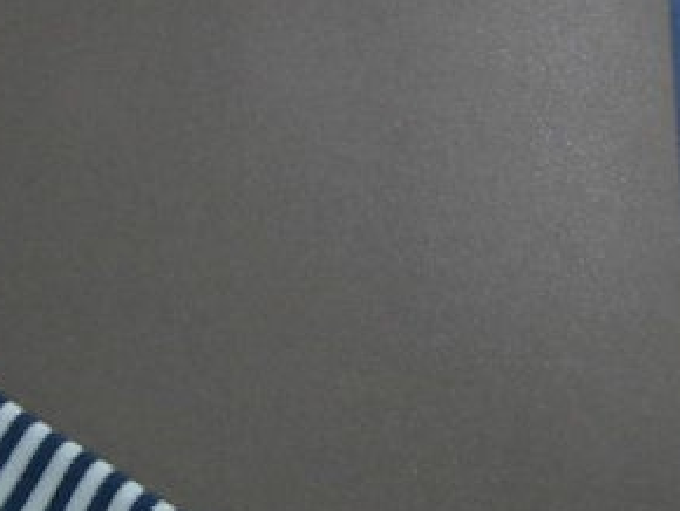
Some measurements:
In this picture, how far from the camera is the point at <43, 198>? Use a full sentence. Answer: The distance from the camera to the point at <43, 198> is 20.2 centimetres.
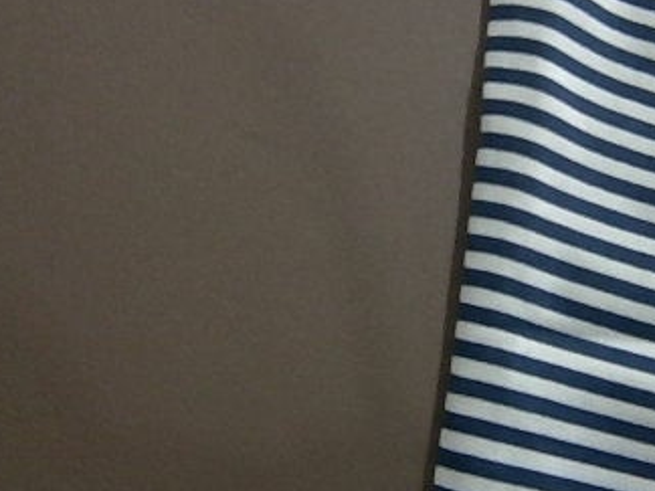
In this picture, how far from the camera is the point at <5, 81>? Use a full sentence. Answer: The distance from the camera to the point at <5, 81> is 16.7 centimetres.
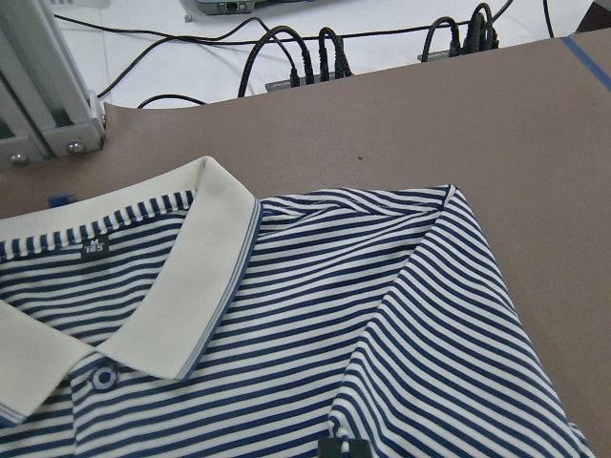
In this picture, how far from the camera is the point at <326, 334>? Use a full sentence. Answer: The distance from the camera to the point at <326, 334> is 22.6 centimetres.
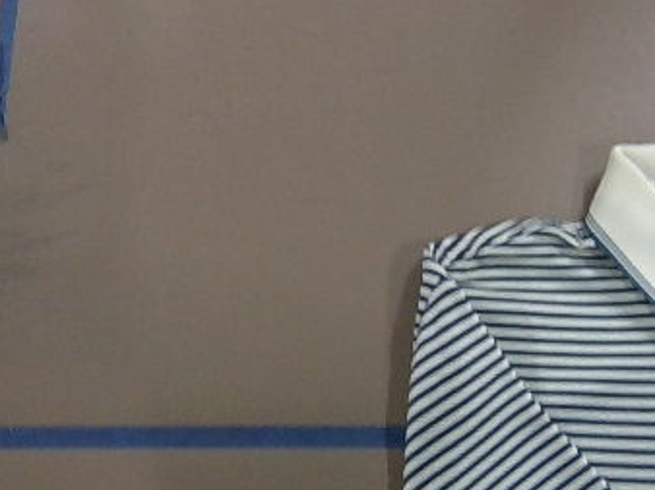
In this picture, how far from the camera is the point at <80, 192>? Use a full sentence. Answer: The distance from the camera to the point at <80, 192> is 45.3 centimetres.
